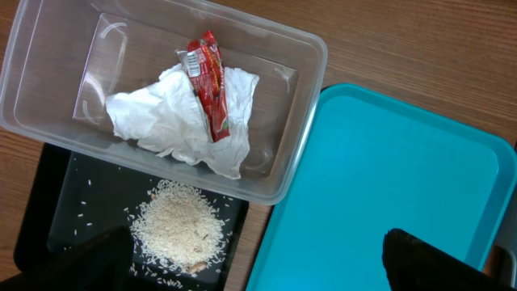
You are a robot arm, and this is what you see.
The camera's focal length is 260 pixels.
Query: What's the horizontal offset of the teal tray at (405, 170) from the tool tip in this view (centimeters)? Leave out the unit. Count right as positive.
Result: +20.8
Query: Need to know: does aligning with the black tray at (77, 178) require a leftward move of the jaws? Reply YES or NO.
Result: YES
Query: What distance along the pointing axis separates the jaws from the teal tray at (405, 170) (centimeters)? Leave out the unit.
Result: 25.1
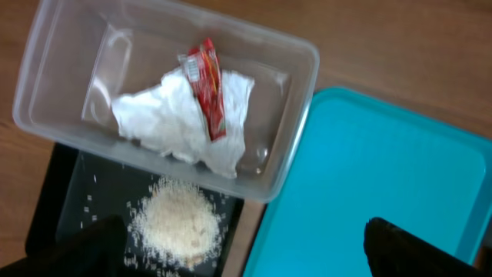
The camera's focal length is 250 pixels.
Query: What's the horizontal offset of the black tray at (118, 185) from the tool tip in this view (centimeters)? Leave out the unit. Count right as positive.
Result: -19.3
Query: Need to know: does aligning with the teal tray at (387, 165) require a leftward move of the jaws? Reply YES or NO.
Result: NO
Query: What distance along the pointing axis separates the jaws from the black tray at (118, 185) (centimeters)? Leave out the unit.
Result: 23.3
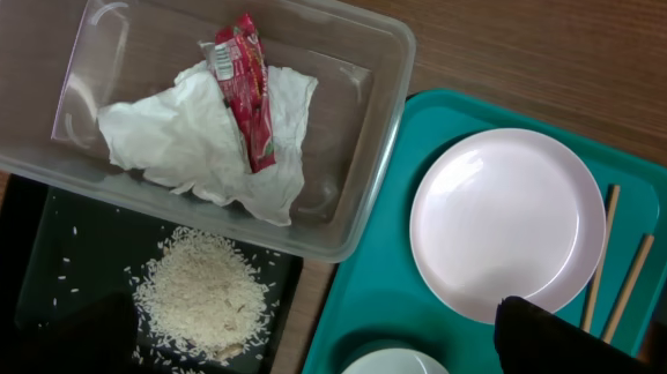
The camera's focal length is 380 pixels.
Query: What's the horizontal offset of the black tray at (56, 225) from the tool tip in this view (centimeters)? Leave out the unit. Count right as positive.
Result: -25.8
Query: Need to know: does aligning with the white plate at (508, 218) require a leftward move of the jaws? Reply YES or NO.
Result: NO
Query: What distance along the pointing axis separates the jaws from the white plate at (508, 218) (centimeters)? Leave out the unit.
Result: 24.6
